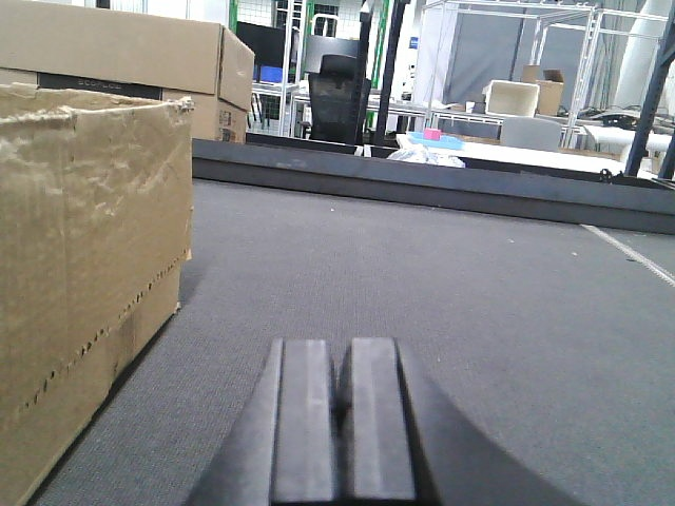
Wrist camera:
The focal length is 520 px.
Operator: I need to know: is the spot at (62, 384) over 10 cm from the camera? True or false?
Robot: True
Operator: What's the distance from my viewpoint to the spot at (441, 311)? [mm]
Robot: Roughly 561 mm from the viewpoint.
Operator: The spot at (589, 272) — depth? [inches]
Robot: It's roughly 28.1 in from the lens.
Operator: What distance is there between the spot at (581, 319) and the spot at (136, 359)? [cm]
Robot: They're about 46.5 cm apart.
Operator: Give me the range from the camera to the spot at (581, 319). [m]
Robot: About 0.571 m.
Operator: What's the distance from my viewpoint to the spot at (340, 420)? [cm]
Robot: Roughly 8.9 cm.
